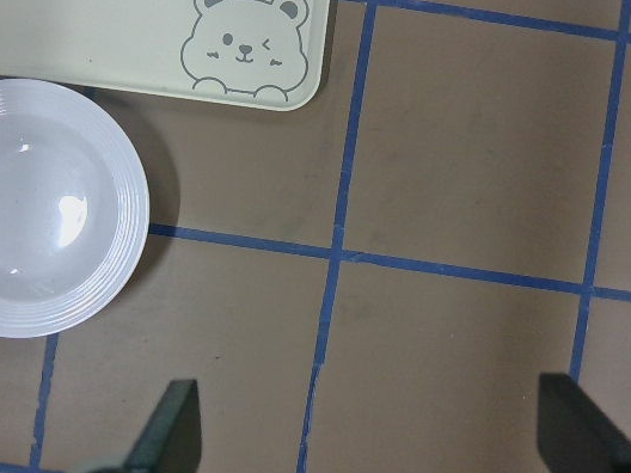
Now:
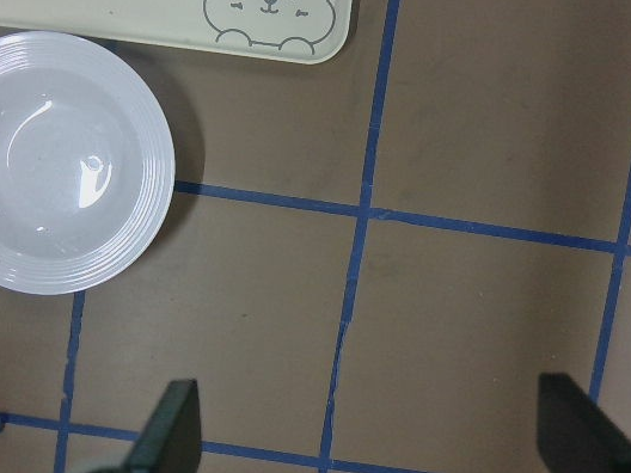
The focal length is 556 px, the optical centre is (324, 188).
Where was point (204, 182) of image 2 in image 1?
[180, 225]
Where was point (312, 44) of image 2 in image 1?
[286, 92]
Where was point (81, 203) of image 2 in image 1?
[57, 245]
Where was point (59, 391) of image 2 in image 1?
[29, 436]
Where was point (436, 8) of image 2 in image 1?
[405, 59]
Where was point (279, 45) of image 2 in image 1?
[253, 93]
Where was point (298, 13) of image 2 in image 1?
[272, 63]
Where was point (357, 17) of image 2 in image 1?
[329, 66]
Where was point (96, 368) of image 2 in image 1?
[67, 412]
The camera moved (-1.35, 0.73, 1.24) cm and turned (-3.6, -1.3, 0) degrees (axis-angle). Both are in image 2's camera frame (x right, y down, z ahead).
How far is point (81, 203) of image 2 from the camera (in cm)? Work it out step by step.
Match in image 1: (57, 245)
Lens distortion: small
Corrected for the turn = (57, 245) rotated by (3.6, 1.3, 0) degrees = (73, 209)
Parallax in x = 73 − 81 = -8 px, too small to triangulate
Depth ≈ 50.0 cm
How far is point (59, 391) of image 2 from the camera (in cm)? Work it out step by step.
Match in image 1: (29, 436)
Lens distortion: small
Corrected for the turn = (29, 436) rotated by (3.6, 1.3, 0) degrees = (52, 393)
Parallax in x = 52 − 59 = -7 px, too small to triangulate
Depth ≈ 52.0 cm
